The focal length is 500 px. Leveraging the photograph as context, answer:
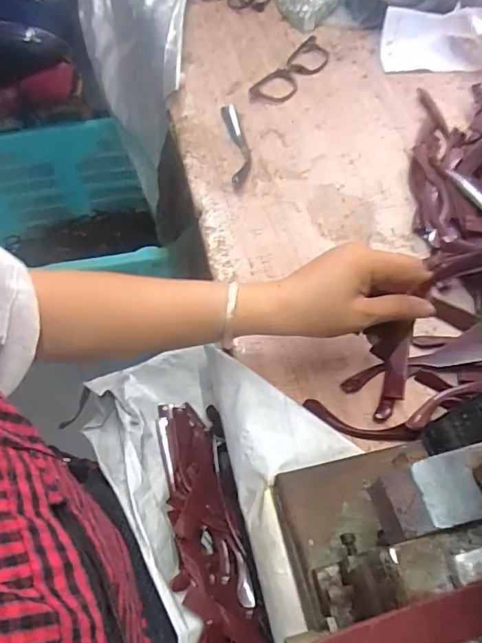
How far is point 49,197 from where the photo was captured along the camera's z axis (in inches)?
59.39

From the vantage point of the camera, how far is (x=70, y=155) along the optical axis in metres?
1.418

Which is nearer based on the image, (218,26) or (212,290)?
(212,290)

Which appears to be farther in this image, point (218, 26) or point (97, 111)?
point (97, 111)

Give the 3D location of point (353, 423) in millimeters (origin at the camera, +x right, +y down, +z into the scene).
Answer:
(98, 89, 435)

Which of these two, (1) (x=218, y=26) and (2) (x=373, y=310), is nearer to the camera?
(2) (x=373, y=310)

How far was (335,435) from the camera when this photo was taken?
0.424 metres

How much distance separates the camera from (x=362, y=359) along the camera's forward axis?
469 mm

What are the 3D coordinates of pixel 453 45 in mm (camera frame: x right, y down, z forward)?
(281, -365, 709)

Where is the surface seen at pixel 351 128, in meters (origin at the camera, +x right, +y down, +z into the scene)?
(0.138, -0.241, 0.657)

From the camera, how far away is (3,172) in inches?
56.66

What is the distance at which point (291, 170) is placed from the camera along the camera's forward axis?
613mm

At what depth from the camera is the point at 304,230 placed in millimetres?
562

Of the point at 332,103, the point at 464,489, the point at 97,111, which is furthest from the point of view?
the point at 97,111

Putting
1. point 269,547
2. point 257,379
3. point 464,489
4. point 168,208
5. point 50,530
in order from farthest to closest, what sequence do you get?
point 168,208
point 257,379
point 269,547
point 50,530
point 464,489

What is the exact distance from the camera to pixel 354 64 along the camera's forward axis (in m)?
0.717

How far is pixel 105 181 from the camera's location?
148.7cm

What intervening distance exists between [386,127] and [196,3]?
1.333ft

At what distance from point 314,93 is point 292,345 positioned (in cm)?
39.0

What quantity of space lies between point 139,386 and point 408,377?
31.6 centimetres

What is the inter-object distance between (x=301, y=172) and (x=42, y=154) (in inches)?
41.62

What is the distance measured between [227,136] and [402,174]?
21.7 cm

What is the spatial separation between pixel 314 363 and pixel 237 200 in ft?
0.751
